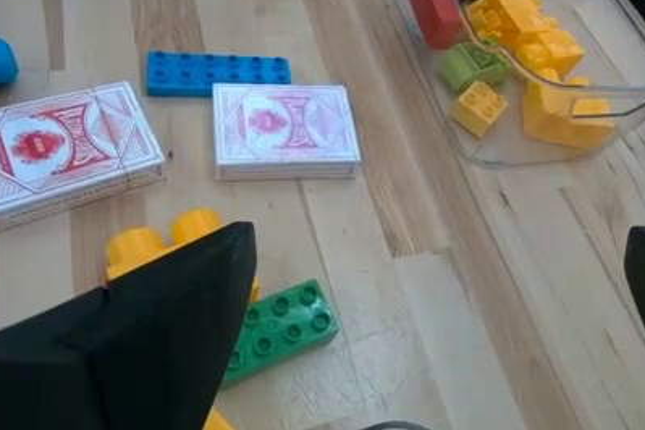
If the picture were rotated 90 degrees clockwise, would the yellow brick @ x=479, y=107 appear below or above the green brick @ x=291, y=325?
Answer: Below.
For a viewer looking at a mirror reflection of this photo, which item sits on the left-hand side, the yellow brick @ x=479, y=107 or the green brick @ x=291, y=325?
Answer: The yellow brick.
